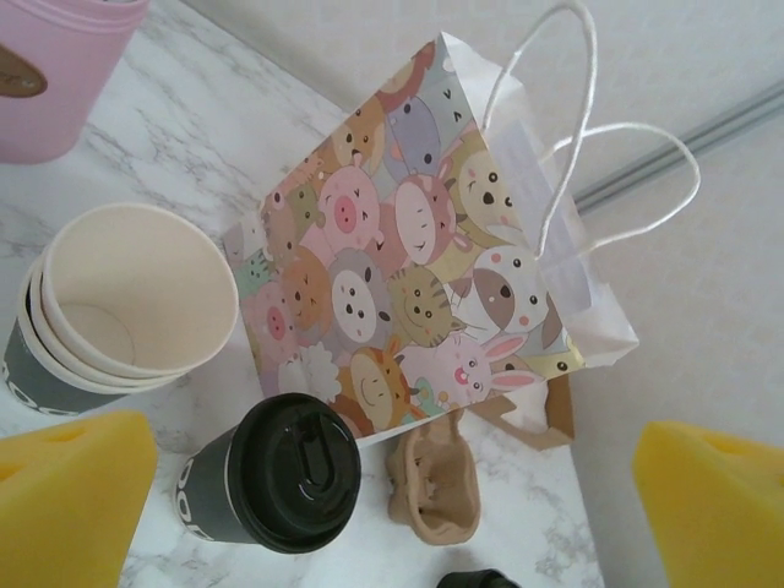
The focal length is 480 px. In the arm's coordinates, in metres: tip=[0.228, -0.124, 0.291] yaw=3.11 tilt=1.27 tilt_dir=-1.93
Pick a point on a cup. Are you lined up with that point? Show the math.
Cup: at (273, 484)
Going straight down, the gripper lands at: (15, 549)
Error right in the image ~ 0.076 m
Error up in the image ~ 0.029 m
Image right, in the arm's axes = (cos(yaw), sin(yaw)) = (cos(3.11), sin(3.11)) = (-1.000, 0.032)
Image up, in the arm's axes = (-sin(yaw), cos(yaw)) = (-0.032, -1.000)
Move = error right * image right + error up * image up = 0.076 * (-1.000, 0.032) + 0.029 * (-0.032, -1.000) = (-0.077, -0.027) m
Target = tip + move = (0.228, -0.124) + (-0.077, -0.027) = (0.151, -0.151) m
Length of the move = sqrt((-0.077)**2 + (-0.027)**2) = 0.082 m
Lined up (within 0.02 m)? 0.082 >= 0.02, so no
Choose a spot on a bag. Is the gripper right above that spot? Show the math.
Bag: at (401, 303)
Going straight down, the gripper lands at: (15, 549)
Error right in the image ~ 0.116 m
Error up in the image ~ 0.138 m
Image right, in the arm's axes = (cos(yaw), sin(yaw)) = (cos(3.11), sin(3.11)) = (-1.000, 0.032)
Image up, in the arm's axes = (-sin(yaw), cos(yaw)) = (-0.032, -1.000)
Move = error right * image right + error up * image up = 0.116 * (-1.000, 0.032) + 0.138 * (-0.032, -1.000) = (-0.120, -0.134) m
Target = tip + move = (0.228, -0.124) + (-0.120, -0.134) = (0.108, -0.258) m
Length of the move = sqrt((-0.120)**2 + (-0.134)**2) = 0.180 m
Lined up (within 0.02 m)? 0.180 >= 0.02, so no
